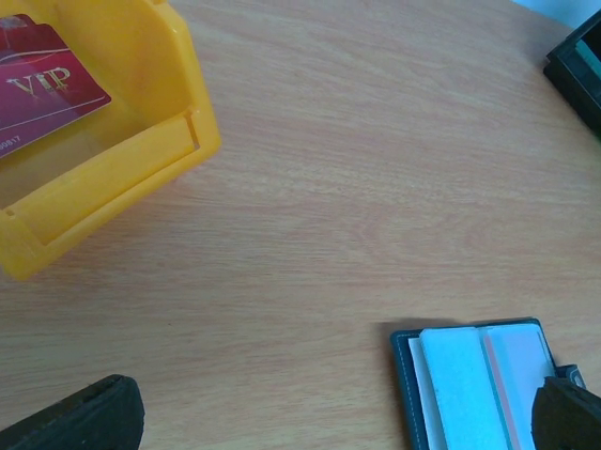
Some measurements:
Which direction, right or left, would the wallet need to go to end up on the other side of the thin credit card seen at column 46, row 90 as seen by the camera? Left
Would it be false to say the wallet is to the left of the thin credit card seen at column 46, row 90 from the camera's view? Yes
Going from the bottom of the image toward the top, which do you get to later: the thin credit card seen at column 46, row 90 or the wallet? The thin credit card
Cropping slivers off the image's lower edge, which object is lost sooner, the thin credit card seen at column 46, row 90 or the wallet? The wallet
